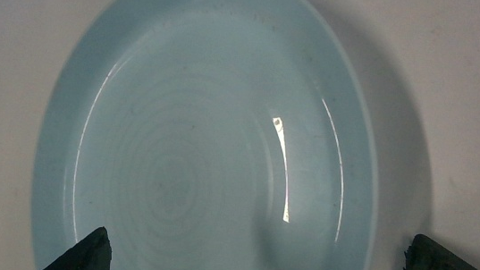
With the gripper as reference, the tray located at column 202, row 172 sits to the left.
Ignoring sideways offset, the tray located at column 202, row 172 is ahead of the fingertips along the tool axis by 5 centimetres.
